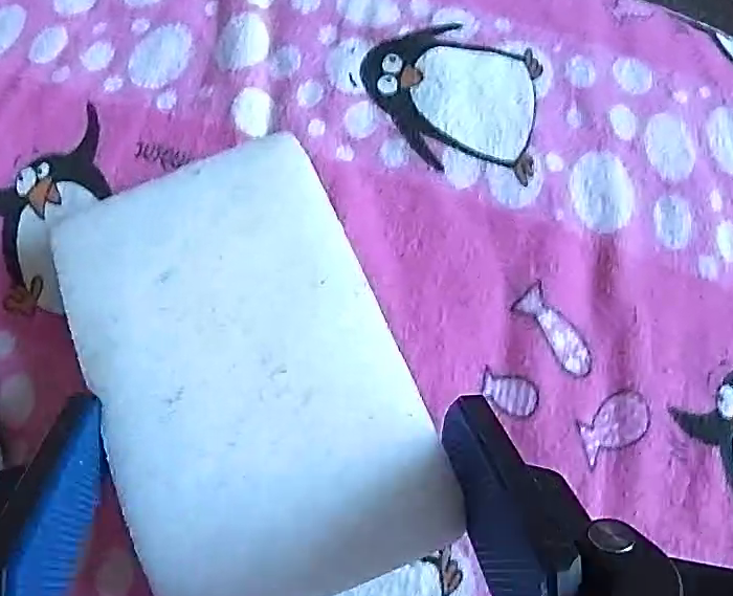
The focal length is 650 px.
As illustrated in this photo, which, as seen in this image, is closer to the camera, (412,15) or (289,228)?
(289,228)

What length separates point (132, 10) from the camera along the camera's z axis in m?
0.176

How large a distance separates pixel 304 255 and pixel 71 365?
0.064m

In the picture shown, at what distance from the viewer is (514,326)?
0.485ft

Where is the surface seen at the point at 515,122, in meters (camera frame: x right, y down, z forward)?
(0.041, -0.046, 0.167)

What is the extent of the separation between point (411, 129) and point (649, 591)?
127mm

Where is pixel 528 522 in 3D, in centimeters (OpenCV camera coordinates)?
(2.3, 3.1, 8.4)

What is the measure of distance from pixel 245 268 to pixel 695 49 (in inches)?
6.57

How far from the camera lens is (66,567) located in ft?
0.285

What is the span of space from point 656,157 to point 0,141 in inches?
7.30

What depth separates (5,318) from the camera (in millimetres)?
141

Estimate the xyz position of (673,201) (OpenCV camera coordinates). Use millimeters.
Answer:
(85, -24, 162)

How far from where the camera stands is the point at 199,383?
11.0 centimetres

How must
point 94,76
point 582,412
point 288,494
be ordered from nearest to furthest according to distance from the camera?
point 288,494 → point 582,412 → point 94,76

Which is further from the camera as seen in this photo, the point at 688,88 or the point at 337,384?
the point at 688,88

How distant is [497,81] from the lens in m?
0.172

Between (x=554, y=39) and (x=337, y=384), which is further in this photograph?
(x=554, y=39)

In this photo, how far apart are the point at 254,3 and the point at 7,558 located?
166mm

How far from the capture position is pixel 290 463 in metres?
0.106

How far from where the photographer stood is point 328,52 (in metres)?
0.173

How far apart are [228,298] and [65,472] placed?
0.043 metres

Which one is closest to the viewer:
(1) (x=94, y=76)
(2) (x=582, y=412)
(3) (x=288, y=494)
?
(3) (x=288, y=494)

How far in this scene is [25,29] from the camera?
0.566 ft
